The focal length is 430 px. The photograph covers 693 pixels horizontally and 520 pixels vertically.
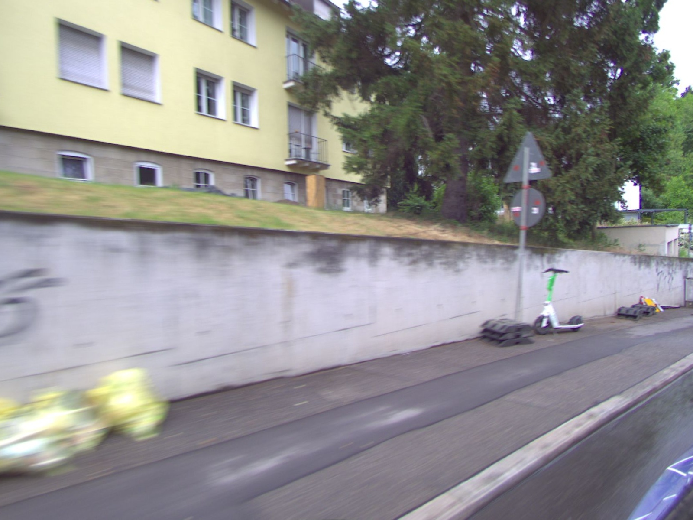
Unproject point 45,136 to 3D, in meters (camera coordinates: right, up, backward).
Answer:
(-7.20, 2.84, -10.07)

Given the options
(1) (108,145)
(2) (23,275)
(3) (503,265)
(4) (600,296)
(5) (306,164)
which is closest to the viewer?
(2) (23,275)

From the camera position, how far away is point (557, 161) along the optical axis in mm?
10245

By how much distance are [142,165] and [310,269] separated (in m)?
9.60

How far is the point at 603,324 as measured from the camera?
887 centimetres

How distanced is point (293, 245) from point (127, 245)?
165 centimetres

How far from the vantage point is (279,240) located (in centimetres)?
442

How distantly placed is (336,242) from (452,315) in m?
2.52

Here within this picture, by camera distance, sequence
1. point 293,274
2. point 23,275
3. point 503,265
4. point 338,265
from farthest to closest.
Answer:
point 503,265, point 338,265, point 293,274, point 23,275

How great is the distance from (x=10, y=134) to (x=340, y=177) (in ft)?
41.0

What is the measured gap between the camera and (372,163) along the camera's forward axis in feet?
34.0

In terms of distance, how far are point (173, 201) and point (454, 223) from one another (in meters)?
7.91

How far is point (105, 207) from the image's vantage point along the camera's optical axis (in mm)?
4962

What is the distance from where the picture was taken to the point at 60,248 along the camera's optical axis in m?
3.14

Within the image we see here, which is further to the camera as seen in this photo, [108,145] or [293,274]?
[108,145]

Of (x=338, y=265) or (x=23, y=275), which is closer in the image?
(x=23, y=275)

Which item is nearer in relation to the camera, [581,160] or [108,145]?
[581,160]

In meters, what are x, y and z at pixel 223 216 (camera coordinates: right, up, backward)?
(-1.70, 0.58, -5.89)

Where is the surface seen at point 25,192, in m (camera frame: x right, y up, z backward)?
(-3.54, 0.72, -4.63)

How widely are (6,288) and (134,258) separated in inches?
33.8

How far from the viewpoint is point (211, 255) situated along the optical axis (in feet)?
12.9

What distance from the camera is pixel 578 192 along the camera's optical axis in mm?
10373

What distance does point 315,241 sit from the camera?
4.75 m
